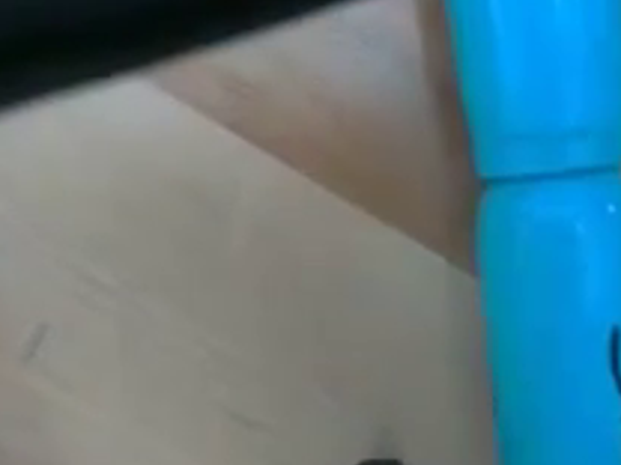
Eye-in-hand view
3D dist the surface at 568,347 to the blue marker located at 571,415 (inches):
0.3
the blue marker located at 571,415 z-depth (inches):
3.5
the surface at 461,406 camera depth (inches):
4.1
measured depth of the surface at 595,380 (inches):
3.5
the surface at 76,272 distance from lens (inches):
4.1
